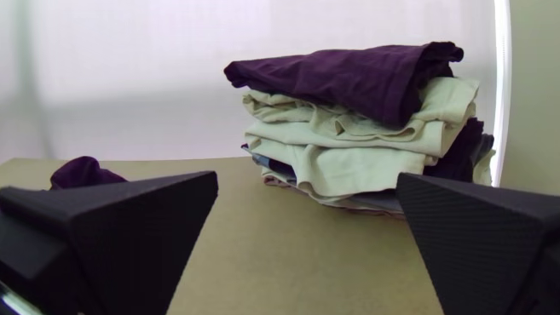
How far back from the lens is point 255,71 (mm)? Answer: approximately 374 mm
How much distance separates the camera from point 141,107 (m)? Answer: approximately 0.670 m
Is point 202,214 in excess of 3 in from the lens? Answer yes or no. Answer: yes
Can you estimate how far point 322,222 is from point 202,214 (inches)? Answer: approximately 10.4 in
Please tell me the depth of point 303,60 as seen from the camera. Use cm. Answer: approximately 33.5 cm
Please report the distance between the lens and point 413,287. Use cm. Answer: approximately 22.3 cm
